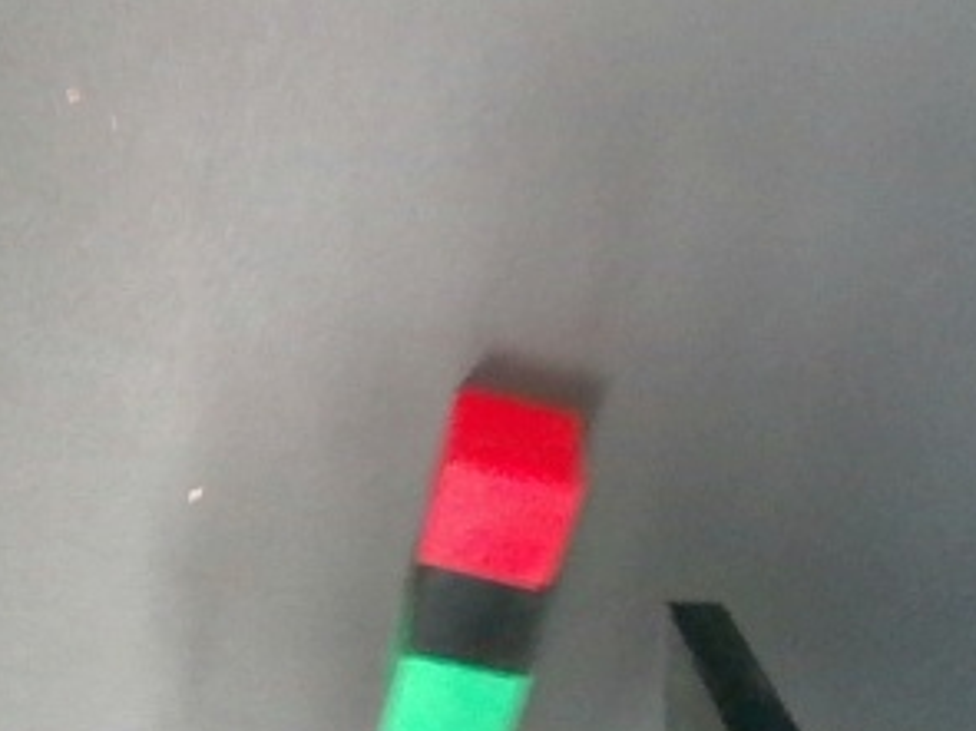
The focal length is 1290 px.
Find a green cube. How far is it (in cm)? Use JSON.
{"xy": [454, 709], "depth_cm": 37.4}
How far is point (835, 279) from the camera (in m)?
0.337
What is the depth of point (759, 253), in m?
0.336
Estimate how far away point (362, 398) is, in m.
0.366
